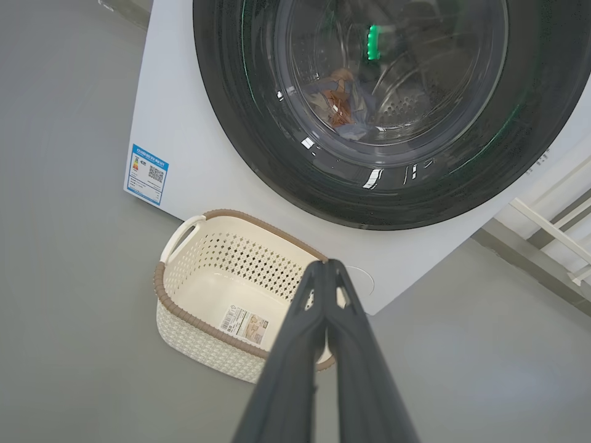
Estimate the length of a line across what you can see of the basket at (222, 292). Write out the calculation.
Actual span ≈ 23.5 cm
Opposite edges: (187, 355), (262, 222)
Apparent span = sqrt((262 - 187)^2 + (355 - 222)^2) = 153 px
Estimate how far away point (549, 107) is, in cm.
35.5
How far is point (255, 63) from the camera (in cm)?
39.8
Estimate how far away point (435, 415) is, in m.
0.61
